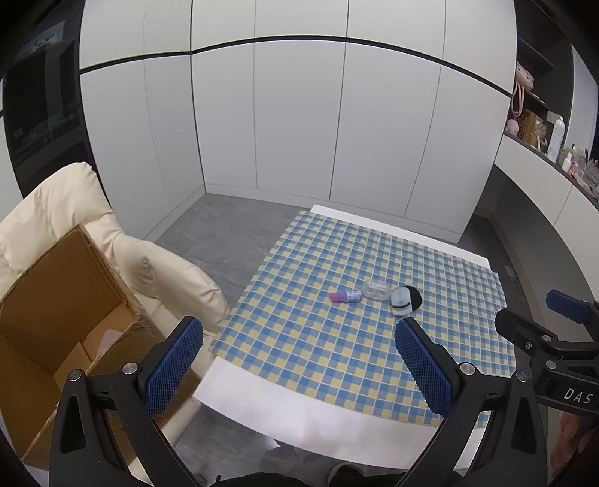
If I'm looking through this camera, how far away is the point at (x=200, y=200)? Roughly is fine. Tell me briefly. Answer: The estimated depth of the point at (x=200, y=200) from the camera is 150 centimetres.
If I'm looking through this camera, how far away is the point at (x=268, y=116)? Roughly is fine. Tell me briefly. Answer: The estimated depth of the point at (x=268, y=116) from the camera is 110 centimetres.
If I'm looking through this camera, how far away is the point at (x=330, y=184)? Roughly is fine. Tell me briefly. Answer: The estimated depth of the point at (x=330, y=184) from the camera is 129 centimetres.
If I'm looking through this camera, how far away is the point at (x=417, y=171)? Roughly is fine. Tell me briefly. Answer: The estimated depth of the point at (x=417, y=171) from the camera is 107 centimetres.
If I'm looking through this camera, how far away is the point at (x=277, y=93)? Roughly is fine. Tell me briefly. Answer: The estimated depth of the point at (x=277, y=93) from the camera is 100 centimetres.
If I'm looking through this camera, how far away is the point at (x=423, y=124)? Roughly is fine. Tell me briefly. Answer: The estimated depth of the point at (x=423, y=124) from the camera is 90 centimetres.
